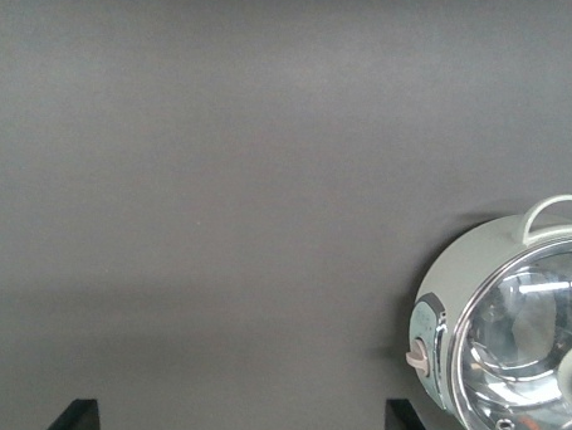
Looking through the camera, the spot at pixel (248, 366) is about 23.2 in away.
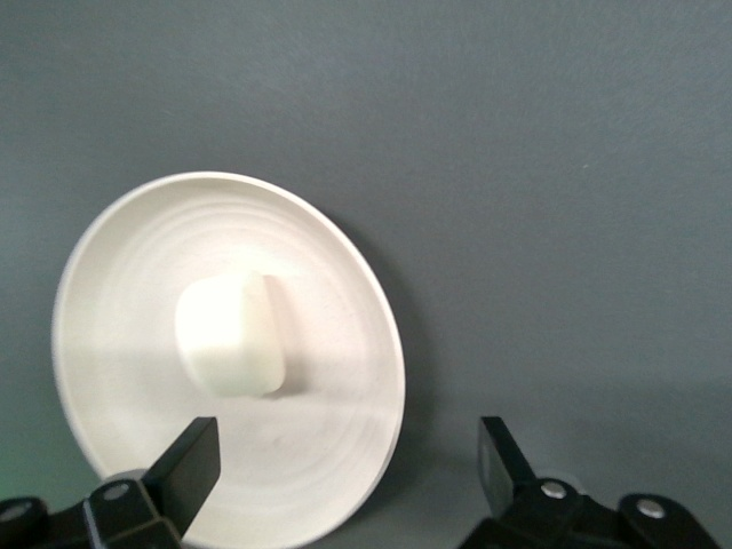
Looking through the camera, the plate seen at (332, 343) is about 9.1 in away.
